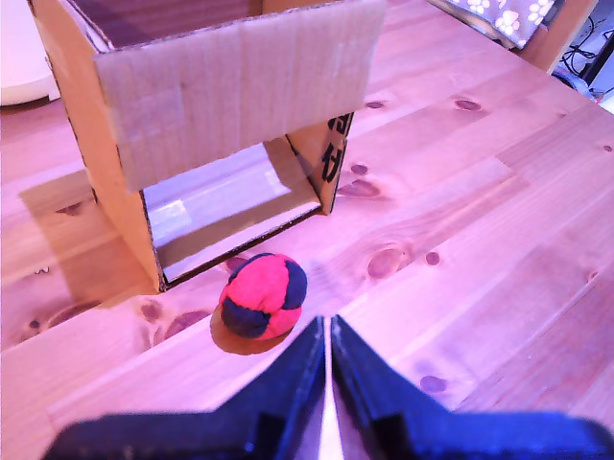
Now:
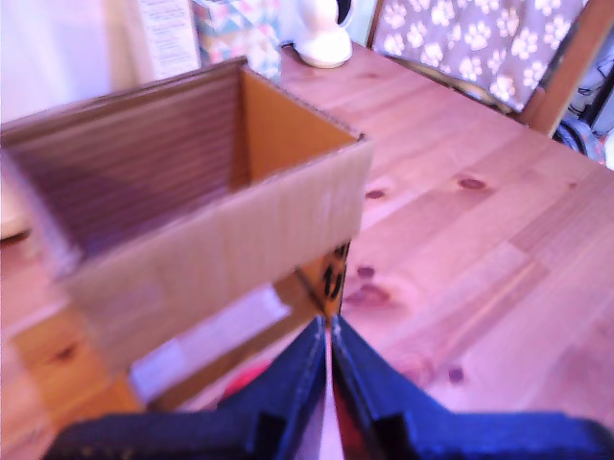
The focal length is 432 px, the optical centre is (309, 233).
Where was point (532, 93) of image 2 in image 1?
[536, 29]
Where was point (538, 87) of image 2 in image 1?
[542, 24]
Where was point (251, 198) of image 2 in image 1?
[272, 24]
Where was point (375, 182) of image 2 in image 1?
[376, 94]
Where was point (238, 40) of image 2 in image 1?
out of view
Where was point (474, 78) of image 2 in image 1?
[481, 10]
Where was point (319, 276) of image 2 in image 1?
[319, 157]
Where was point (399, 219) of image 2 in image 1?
[395, 129]
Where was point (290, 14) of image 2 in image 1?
out of view
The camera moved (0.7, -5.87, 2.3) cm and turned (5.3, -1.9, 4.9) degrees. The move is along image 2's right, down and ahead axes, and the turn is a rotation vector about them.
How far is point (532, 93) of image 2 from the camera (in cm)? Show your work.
In image 1: (536, 29)
Lens distortion: small
With the camera's turn undone = (536, 29) rotated by (-5.3, 1.9, -4.9) degrees = (529, 54)
Disparity in y = 54 − 93 = -39 px
Pixels from centre = 54 − 233 = -179 px
Depth = (focal length × move down − pixels from centre × move ahead) ÷ disparity = (432 × (-5.87) − (-179) × 2.3) ÷ (-39) = (-2535.84 − (-411.7)) ÷ (-39) = -2124.14 ÷ (-39) = 54.5 cm
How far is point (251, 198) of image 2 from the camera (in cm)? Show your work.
In image 1: (272, 24)
Lens distortion: small
With the camera's turn undone = (272, 24) rotated by (-5.3, 1.9, -4.9) degrees = (272, 75)
Disparity in y = 75 − 198 = -123 px
Pixels from centre = 75 − 233 = -158 px
Depth = (focal length × move down − pixels from centre × move ahead) ÷ disparity = (432 × (-5.87) − (-158) × 2.3) ÷ (-123) = (-2535.84 − (-363.4)) ÷ (-123) = -2172.44 ÷ (-123) = 17.7 cm
